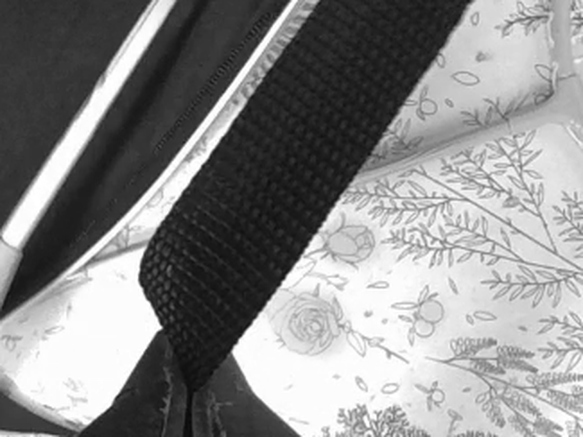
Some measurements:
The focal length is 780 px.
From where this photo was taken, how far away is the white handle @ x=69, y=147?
325 mm

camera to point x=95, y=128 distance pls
326 mm

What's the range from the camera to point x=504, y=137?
331 mm

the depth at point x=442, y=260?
336 mm

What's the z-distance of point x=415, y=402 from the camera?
340 mm

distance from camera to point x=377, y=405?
340 mm

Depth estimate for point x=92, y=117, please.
325 mm

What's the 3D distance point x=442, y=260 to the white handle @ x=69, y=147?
165 mm

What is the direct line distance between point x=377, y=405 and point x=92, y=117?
175 mm

